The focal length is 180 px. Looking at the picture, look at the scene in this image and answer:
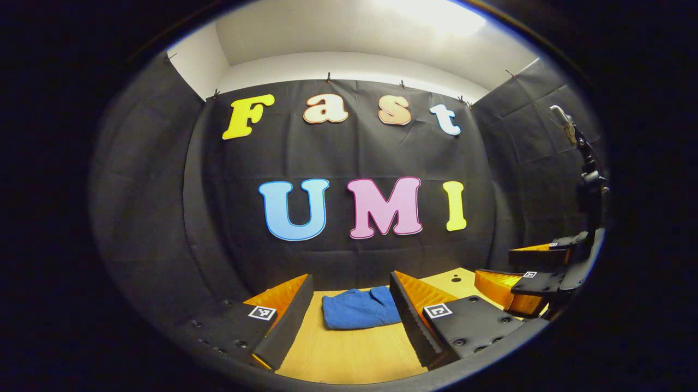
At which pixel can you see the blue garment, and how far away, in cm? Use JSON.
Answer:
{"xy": [357, 308], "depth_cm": 56.3}

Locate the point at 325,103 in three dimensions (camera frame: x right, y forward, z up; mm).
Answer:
(-125, 814, 599)

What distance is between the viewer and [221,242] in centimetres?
71.2

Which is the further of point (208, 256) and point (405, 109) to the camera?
point (405, 109)

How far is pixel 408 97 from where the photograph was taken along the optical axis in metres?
0.848

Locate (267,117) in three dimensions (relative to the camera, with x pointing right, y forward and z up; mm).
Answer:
(-449, 789, 516)

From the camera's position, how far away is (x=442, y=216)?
31.23 inches

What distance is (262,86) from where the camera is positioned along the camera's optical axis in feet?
2.644

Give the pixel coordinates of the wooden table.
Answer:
(349, 356)

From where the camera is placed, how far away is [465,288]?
0.555 metres

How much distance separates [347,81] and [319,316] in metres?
1.375

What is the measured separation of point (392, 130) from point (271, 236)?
0.848 metres

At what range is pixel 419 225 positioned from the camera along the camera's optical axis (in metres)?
0.785

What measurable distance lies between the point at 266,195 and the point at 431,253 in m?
0.880

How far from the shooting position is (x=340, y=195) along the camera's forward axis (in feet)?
2.583

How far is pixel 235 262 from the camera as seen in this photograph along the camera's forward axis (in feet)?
2.384

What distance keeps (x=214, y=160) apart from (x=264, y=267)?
2.344 ft
